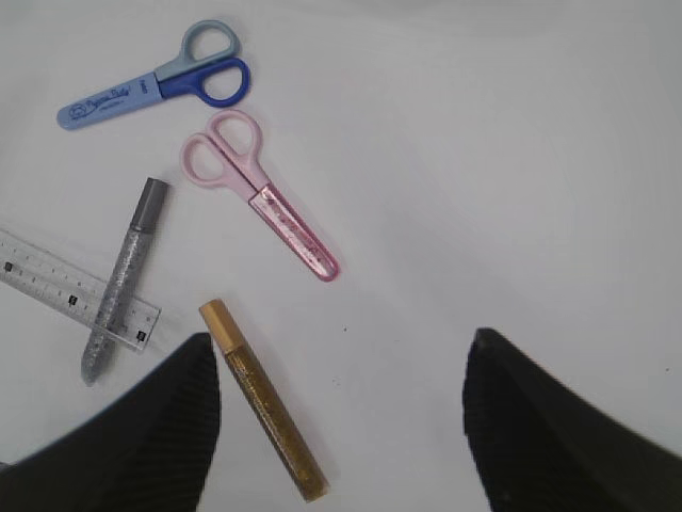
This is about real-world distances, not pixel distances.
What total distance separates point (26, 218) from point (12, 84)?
0.086 meters

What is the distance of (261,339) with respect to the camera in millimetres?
318

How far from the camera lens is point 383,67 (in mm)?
316

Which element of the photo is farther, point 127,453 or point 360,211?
point 360,211

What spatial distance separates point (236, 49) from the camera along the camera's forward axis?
1.049 feet

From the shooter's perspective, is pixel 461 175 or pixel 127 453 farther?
pixel 461 175

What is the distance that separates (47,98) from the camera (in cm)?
33.4

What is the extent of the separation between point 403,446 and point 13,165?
29.8cm

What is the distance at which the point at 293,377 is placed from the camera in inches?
12.41

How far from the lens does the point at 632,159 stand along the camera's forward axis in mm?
301

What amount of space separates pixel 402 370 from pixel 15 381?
0.794 feet

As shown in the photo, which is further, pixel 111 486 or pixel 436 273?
pixel 436 273

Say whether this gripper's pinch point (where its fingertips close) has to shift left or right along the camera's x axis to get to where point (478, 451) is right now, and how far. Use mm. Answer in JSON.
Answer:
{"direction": "right", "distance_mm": 30}

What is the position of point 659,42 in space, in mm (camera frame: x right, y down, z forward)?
(181, -111, 302)

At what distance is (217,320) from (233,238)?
0.050 m

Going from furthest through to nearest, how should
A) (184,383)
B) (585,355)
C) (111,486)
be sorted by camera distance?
(585,355), (184,383), (111,486)

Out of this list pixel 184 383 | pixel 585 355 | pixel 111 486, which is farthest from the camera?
pixel 585 355

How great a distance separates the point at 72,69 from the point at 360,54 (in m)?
0.182

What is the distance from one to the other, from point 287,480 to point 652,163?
28.1 centimetres

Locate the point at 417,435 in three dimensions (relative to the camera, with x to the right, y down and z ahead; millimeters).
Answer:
(43, 117, 307)

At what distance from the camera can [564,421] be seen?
8.1 centimetres

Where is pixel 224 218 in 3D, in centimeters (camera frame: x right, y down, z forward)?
(-7.3, -1.1, 32.2)

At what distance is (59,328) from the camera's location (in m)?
0.329

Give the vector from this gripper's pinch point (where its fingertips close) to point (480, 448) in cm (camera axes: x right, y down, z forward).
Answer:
(3.0, 1.9, -1.1)

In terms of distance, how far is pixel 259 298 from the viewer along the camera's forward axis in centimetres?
31.8

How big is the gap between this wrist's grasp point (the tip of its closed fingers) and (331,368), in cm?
20.0

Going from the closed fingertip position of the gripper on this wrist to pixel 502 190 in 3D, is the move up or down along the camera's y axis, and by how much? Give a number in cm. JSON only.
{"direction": "up", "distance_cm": 5.2}
